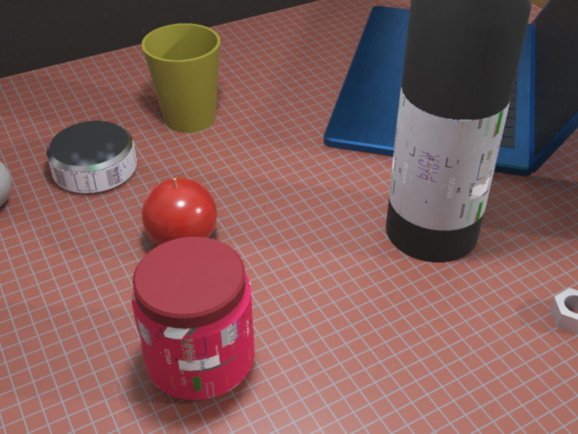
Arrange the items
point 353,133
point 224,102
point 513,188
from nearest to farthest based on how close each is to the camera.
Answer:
point 513,188, point 353,133, point 224,102

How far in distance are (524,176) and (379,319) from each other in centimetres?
25.3

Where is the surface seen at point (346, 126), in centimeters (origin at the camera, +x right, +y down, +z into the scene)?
(6.3, -9.9, 79.7)

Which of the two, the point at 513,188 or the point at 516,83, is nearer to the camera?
the point at 513,188

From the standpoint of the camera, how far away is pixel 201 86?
76.9 cm

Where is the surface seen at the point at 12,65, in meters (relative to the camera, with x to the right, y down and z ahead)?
(-0.412, -0.226, 1.100)

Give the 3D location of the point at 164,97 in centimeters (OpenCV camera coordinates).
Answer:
(-13.2, -12.7, 78.0)

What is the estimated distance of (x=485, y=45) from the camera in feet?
1.679

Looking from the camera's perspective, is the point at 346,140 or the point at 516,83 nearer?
the point at 346,140

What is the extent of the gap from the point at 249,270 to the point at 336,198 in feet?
0.422

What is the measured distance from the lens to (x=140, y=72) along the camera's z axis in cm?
90.5

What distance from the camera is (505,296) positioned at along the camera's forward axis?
2.056ft

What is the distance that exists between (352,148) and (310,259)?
0.170 meters

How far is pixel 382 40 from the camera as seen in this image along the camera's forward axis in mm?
941

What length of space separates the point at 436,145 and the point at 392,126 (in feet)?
0.744

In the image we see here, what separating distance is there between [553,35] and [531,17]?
16.3cm

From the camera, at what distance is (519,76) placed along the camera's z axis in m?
0.874

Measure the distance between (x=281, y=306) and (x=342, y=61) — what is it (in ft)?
1.363

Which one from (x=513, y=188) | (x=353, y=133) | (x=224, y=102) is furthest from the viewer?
(x=224, y=102)

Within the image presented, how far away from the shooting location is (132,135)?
80.6cm

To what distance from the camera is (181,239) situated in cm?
54.1

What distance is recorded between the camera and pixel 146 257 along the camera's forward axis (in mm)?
528
